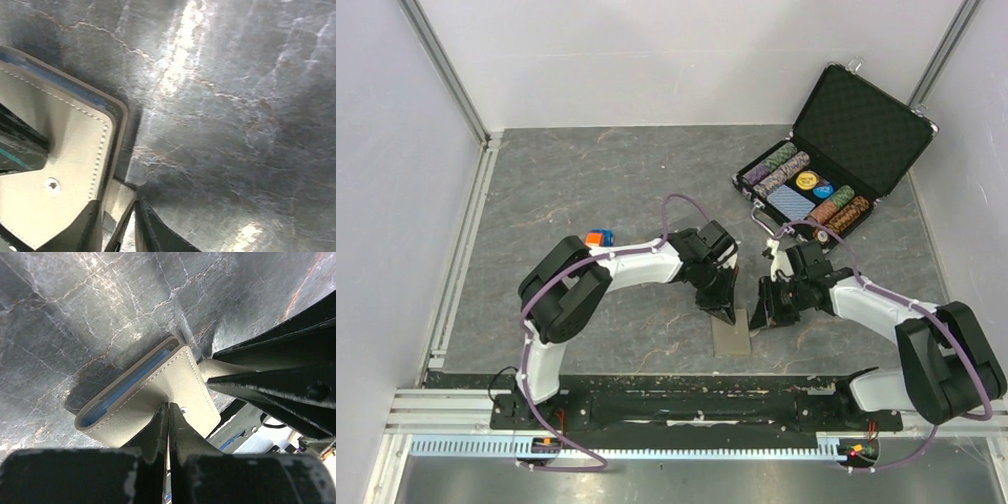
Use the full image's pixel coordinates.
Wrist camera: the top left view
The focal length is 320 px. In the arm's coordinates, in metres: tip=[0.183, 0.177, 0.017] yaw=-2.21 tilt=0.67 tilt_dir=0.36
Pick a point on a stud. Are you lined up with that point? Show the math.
Stud: pixel (52, 184)
Spot straight below the gripper: (130, 194)
Gap right in the picture: about -0.039 m
Gap up in the picture: about -0.001 m
Picture right, in the arm's axes = (cos(yaw), sin(yaw)) = (cos(-2.21), sin(-2.21)) = (-0.597, -0.803)
Picture up, in the arm's axes = (-sin(yaw), cos(yaw)) = (0.803, -0.597)
Move = gap right * picture right + gap up * picture up = -0.039 * (-0.597, -0.803) + (-0.001) * (0.803, -0.597) = (0.022, 0.032) m
Goal = tip + move = (0.183, 0.177) + (0.022, 0.032) = (0.205, 0.209) m
Length of the move = sqrt(0.022^2 + 0.032^2) = 0.039 m
Lined up (within 0.02 m)? 0.039 >= 0.02, so no
